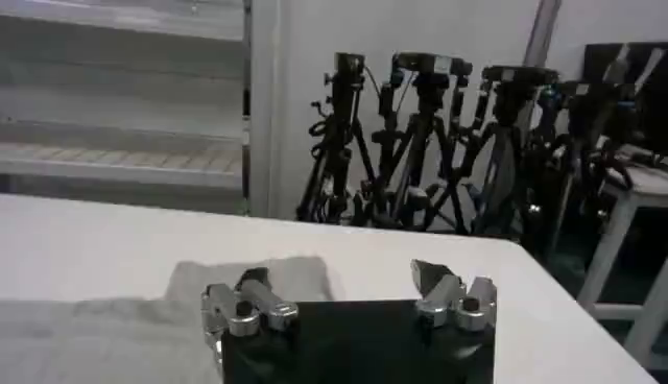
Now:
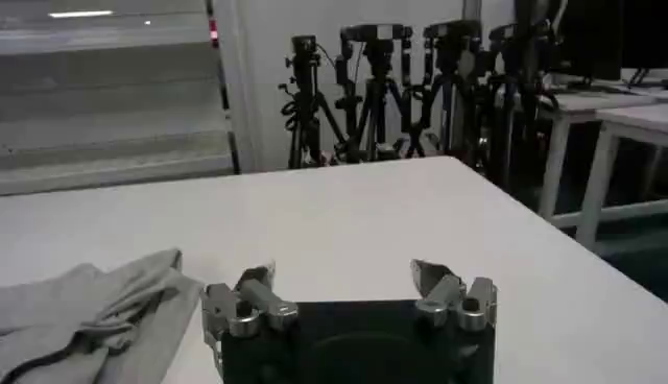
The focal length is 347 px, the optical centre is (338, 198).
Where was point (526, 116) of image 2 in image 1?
[587, 188]
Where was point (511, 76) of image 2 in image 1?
[578, 140]
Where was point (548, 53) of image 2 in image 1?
[626, 121]
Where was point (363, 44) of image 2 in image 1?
[414, 73]
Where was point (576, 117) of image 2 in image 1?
[646, 200]
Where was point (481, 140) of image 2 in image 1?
[533, 207]
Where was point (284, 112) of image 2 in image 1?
[312, 132]
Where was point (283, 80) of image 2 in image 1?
[318, 98]
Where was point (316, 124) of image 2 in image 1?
[347, 157]
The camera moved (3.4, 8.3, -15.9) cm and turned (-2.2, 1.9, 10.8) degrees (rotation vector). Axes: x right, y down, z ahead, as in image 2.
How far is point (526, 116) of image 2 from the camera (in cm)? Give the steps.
Same point in image 1: (587, 188)
Lens distortion: small
With the camera's turn undone = (587, 188) rotated by (2.2, -1.9, -10.8) degrees = (564, 130)
Disparity in x = 564 - 526 = 38 px
Pixels from centre = 564 - 338 = 226 px
Depth = (focal length × move right - pixels from centre × move ahead) / disparity = (347 × 3.4 - 226 × (-15.9)) / 38 = (1179.8 - (-3593.4)) / 38 = 4773.2 / 38 = 125.6 cm
